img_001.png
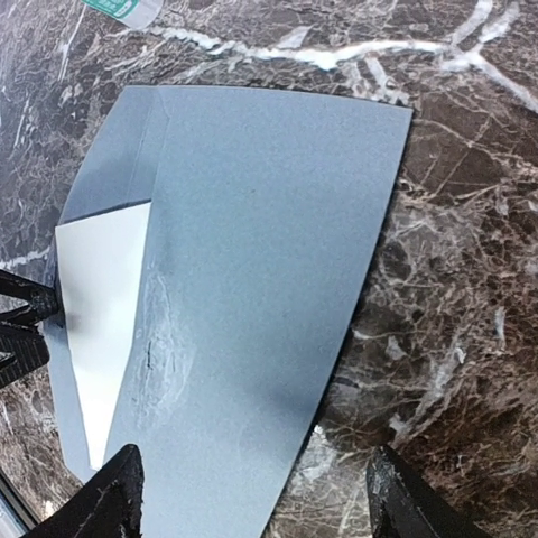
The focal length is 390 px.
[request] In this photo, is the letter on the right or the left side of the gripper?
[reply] left
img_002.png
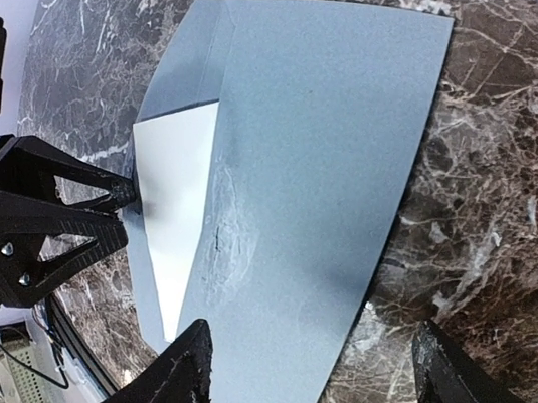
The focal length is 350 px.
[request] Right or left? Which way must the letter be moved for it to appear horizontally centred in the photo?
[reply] right
